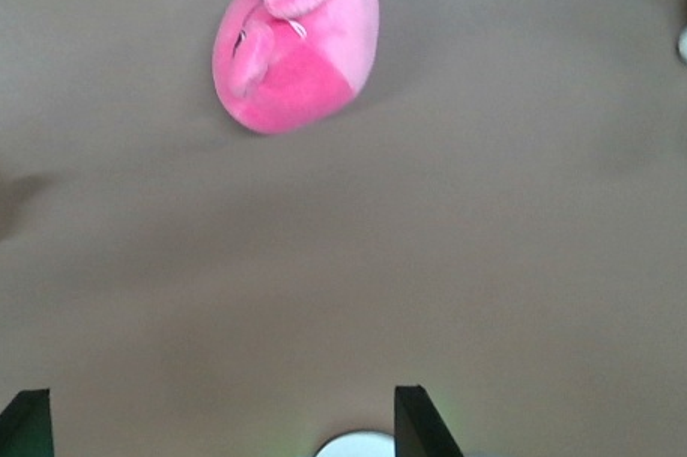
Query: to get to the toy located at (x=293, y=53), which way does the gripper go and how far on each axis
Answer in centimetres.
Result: 4.1 cm to the right, 13.2 cm up, 35.5 cm forward
